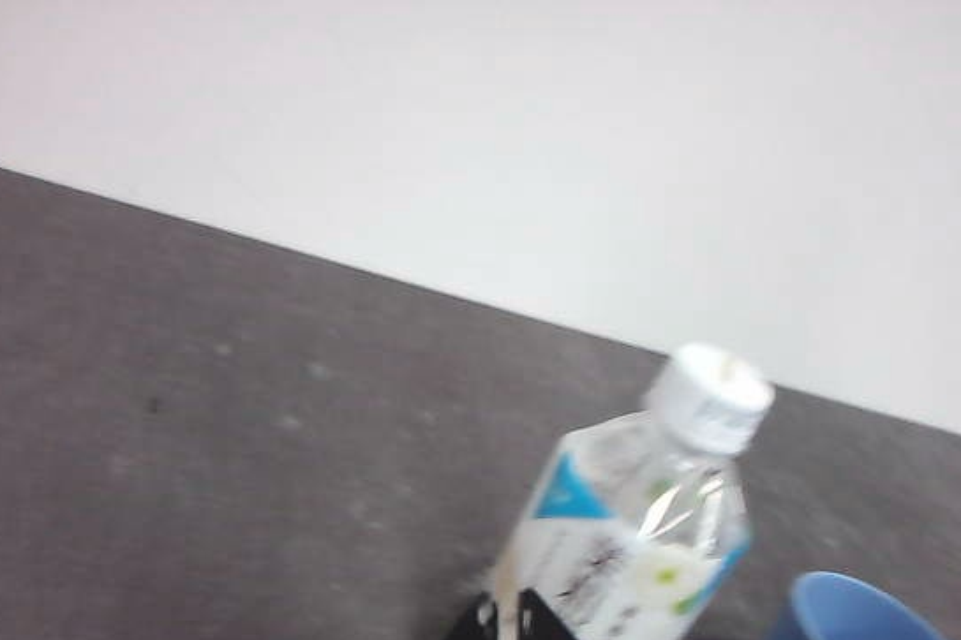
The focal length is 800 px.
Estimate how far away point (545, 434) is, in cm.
60.1
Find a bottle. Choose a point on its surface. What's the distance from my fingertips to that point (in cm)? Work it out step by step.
Where the fingertips would meet: at (515, 617), depth ~ 12.3 cm
Bottle: at (630, 533), depth ~ 21.9 cm
Ahead = object depth - fingertip depth = 21.9 - 12.3 = 9.6 cm
Right of the fingertips ~ 3.2 cm
Down from the fingertips ~ 0.0 cm
Distance = sqrt(ahead**2 + right**2 + down**2) = sqrt(9.6**2 + 3.2**2 + 0.0**2) = 10.1 cm
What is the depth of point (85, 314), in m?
0.503
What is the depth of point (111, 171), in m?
0.643
